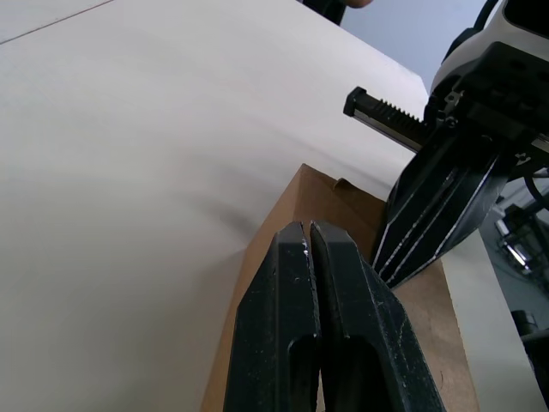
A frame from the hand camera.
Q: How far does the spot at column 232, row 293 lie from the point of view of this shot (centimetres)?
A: ~14.8 centimetres.
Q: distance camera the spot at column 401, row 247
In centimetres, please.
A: ~11.1 centimetres.
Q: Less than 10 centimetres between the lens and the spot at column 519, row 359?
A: Nope.
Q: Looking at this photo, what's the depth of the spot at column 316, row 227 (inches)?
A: ~3.4 inches.
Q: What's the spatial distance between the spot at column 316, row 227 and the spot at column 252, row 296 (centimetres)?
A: ~2.9 centimetres.
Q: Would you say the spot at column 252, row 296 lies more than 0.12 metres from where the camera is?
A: Nope.
